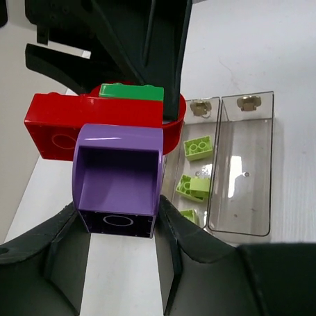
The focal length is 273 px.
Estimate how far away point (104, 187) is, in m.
0.112
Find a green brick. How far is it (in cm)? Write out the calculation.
Pixel: (131, 92)
Endpoints: (100, 89), (163, 93)
Apparent size = sqrt((163 - 100)^2 + (93 - 89)^2) = 63 px
Physical size ≈ 3.1 cm
Distance from the camera = focal length * physical size / apparent size = 273 * 3.1 / 63 = 13.4 cm
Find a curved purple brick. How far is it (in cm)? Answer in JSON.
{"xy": [115, 177], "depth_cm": 11.3}
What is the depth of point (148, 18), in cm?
16.4
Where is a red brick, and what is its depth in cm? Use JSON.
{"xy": [64, 129], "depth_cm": 12.7}
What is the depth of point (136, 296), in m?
0.429
